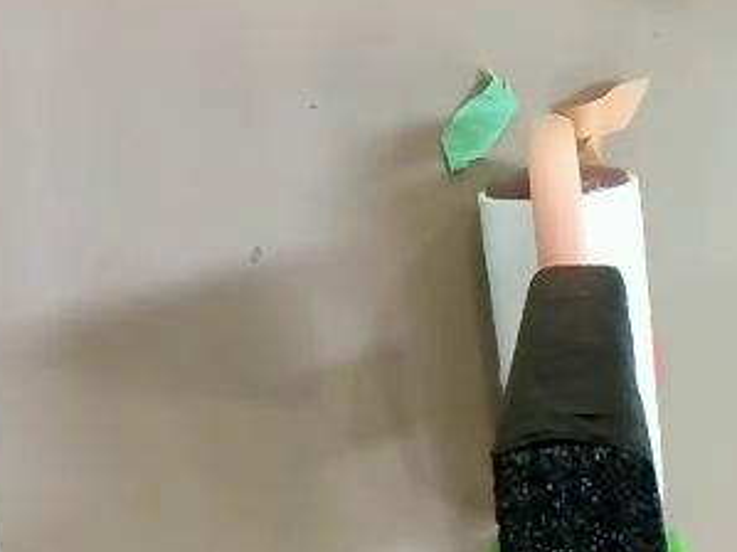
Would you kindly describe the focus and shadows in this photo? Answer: Slightly soft focus, with broad, blurry shadows.
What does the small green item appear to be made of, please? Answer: It appears to be a curled scrap of paper.
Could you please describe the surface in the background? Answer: It is a plain, flat, greyish-beige surface with a few tiny specks on it.
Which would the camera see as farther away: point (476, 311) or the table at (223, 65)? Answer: point (476, 311)
